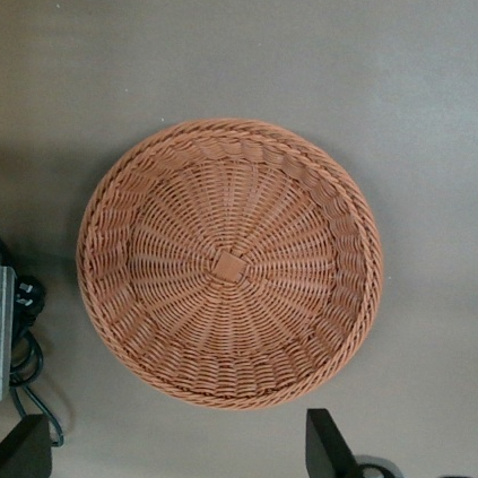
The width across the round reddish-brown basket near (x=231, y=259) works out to 28.8 cm.
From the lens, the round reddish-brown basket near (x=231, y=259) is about 45.5 cm away.
